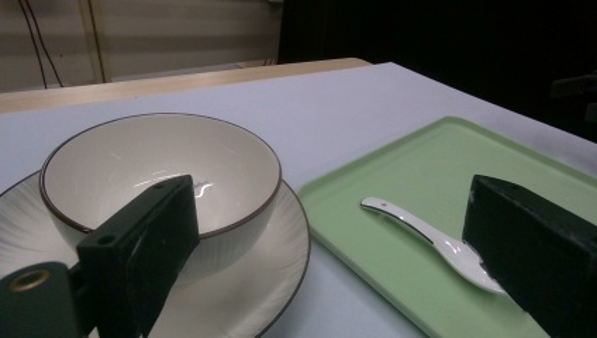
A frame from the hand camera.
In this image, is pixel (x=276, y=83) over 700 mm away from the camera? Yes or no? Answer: no
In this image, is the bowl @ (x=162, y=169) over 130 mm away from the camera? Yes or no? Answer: yes
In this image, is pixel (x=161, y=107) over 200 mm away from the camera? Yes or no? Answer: yes
